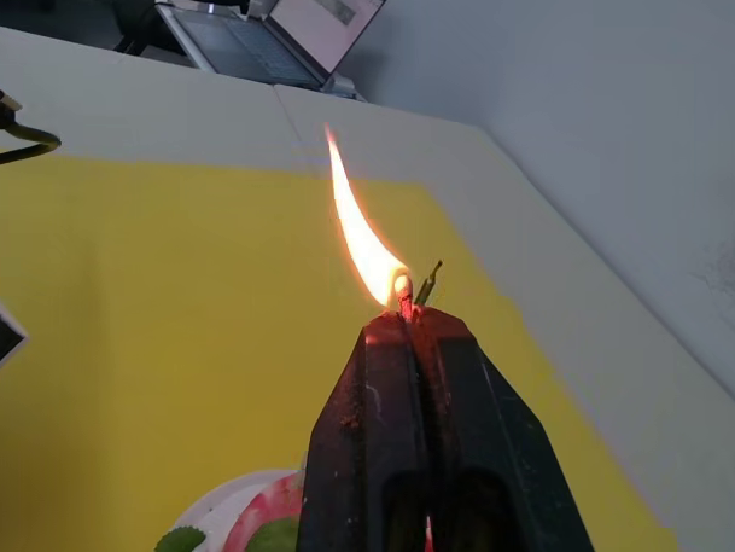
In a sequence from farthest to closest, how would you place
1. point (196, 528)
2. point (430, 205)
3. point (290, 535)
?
point (430, 205) → point (196, 528) → point (290, 535)

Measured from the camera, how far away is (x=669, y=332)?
540 mm

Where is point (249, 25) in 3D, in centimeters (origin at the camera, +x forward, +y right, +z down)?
(110.2, -27.9, -59.2)

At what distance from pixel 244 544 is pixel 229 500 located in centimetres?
5.4

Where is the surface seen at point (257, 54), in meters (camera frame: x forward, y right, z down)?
(0.981, -0.230, -0.464)

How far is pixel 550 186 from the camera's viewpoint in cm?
68.9

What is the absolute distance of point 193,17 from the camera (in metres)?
1.023

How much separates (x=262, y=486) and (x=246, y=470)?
2.4 cm

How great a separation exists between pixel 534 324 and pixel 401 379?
16.09 inches

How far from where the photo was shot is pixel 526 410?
0.068 m

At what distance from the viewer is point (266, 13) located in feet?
3.819

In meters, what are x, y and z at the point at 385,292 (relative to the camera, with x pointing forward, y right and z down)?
(0.103, 0.004, 0.004)

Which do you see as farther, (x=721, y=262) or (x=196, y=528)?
(x=721, y=262)

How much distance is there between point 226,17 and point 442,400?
124.4 centimetres

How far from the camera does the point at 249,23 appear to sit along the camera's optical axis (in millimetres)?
1116

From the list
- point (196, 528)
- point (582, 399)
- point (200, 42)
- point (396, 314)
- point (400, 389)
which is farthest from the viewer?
point (200, 42)

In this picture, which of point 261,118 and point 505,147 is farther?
point 505,147

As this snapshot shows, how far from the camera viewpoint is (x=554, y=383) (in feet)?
1.234

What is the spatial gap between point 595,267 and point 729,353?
0.543ft

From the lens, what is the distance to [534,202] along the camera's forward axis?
0.660m

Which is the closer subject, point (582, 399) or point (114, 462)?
point (114, 462)

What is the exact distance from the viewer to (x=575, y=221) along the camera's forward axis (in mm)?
656

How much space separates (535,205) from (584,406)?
1.105 ft
